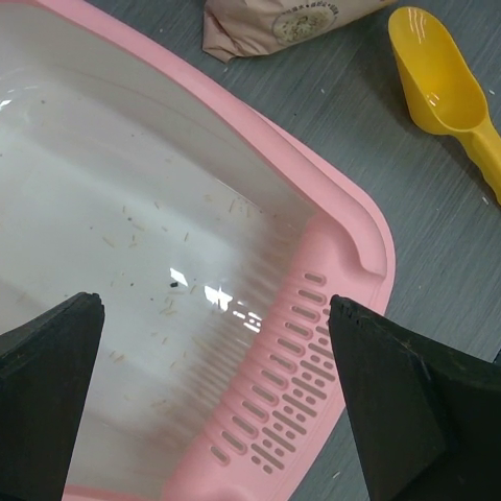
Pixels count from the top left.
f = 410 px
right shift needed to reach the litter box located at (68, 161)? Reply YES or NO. NO
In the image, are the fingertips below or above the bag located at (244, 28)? In the image, the fingertips are below the bag located at (244, 28).
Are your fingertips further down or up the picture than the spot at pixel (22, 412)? In the picture, the fingertips appear further up.
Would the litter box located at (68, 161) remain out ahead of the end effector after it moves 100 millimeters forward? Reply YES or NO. YES
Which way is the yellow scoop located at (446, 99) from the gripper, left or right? For the yellow scoop located at (446, 99), it's right.
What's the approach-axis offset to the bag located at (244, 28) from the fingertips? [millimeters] Still 264 millimeters.
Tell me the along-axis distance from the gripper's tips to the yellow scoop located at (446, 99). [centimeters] That'd be 26.2 centimeters.
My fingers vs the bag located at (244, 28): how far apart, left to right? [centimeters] Probably 2.3 centimeters to the right.
